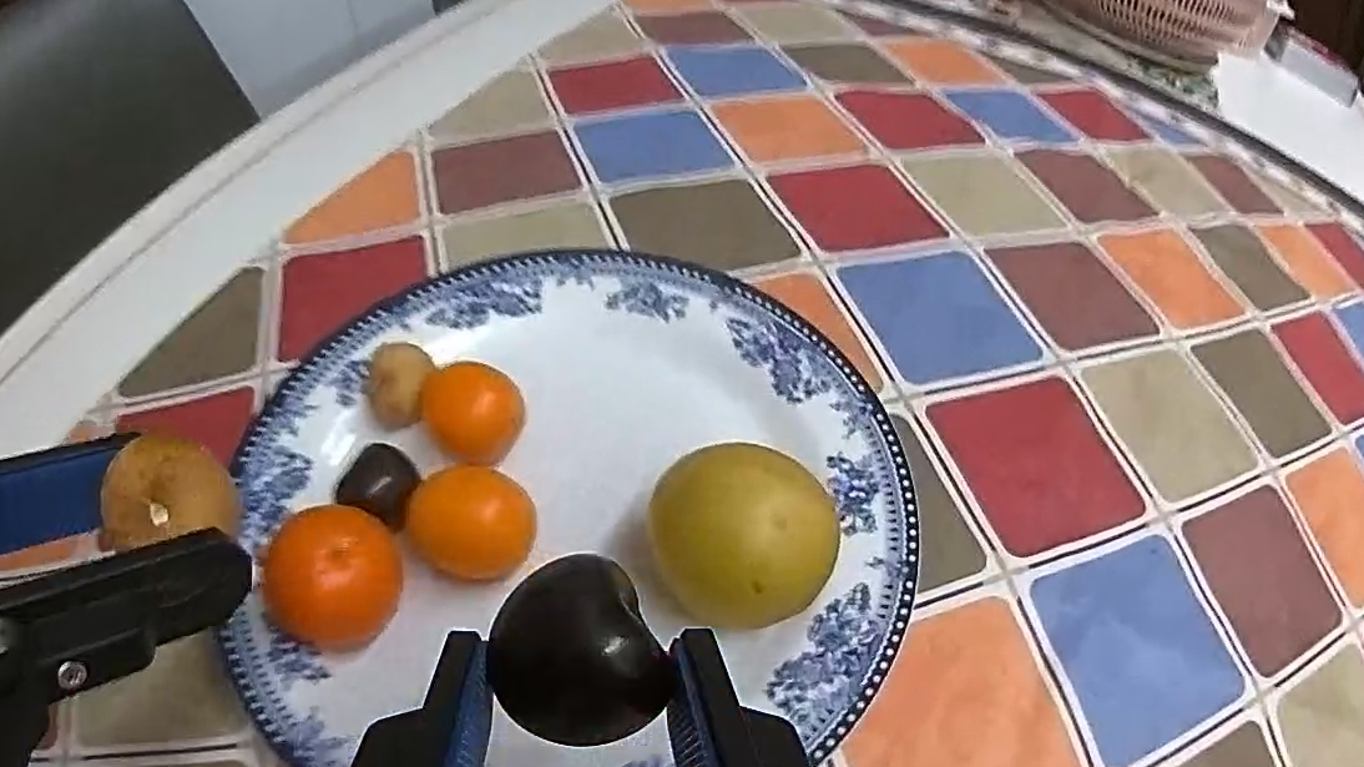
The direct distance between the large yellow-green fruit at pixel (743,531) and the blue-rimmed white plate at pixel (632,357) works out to 10.5cm.
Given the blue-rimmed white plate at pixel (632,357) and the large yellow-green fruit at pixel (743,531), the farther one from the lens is the blue-rimmed white plate.
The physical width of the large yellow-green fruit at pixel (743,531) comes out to 4.6cm.
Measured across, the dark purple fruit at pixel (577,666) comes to 2.5cm.
